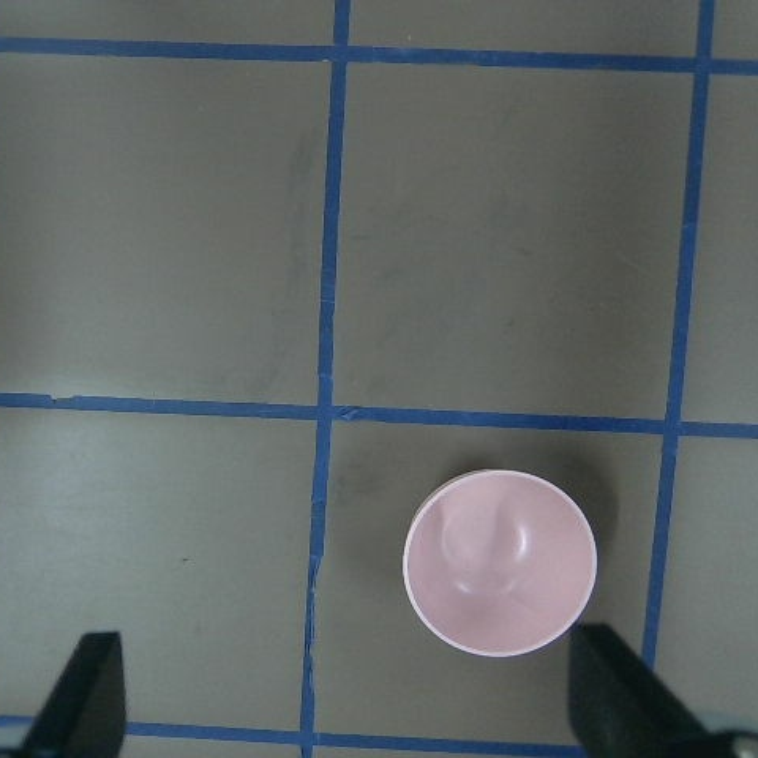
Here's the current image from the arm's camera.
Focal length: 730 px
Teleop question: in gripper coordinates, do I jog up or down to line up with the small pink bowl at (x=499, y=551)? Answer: down
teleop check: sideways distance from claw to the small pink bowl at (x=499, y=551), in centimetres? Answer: right by 13.2 centimetres
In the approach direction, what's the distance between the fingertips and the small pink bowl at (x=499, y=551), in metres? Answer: ~0.343 metres
